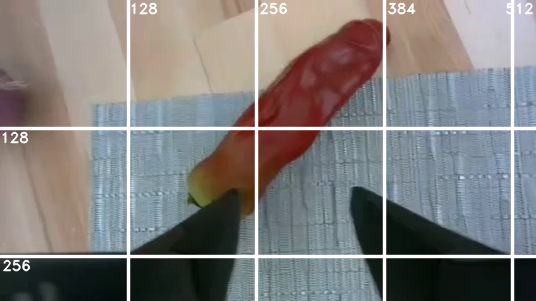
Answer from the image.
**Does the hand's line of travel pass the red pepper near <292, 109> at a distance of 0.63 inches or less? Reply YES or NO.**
NO

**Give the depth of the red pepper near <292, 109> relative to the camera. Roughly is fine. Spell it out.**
Five inches

